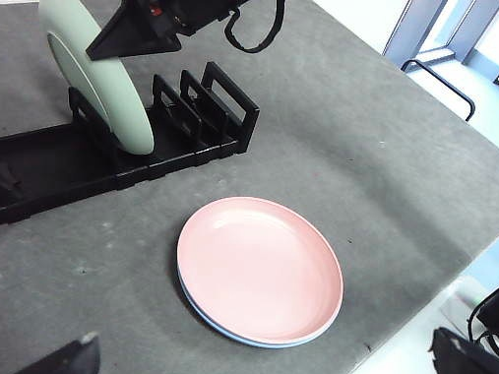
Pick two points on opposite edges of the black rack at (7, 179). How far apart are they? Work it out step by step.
True span ≈ 12.7 cm
Opposite edges: (74, 88), (106, 191)
Apparent span = √((106 - 74)² + (191 - 88)²) = 108 px
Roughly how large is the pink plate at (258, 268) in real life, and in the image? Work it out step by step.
True span ≈ 20.1 cm
Opposite edges: (181, 231), (338, 309)
Apparent span = √((338 - 181)² + (309 - 231)²) = 175 px
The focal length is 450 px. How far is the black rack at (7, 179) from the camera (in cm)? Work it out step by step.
Distance = focal length × true span / apparent span = 450 × 12.7 / 108 = 52.9 cm
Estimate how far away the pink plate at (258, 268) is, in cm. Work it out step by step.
Distance = focal length × true span / apparent span = 450 × 20.1 / 175 = 51.7 cm
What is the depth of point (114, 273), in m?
0.489
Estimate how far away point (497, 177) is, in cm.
87.4
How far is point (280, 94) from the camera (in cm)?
82.1
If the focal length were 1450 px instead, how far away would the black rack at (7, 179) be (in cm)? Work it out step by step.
Distance = focal length × true span / apparent span = 1450 × 12.7 / 108 = 170.5 cm
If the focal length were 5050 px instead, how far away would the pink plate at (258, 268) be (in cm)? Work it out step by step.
Distance = focal length × true span / apparent span = 5050 × 20.1 / 175 = 580.0 cm
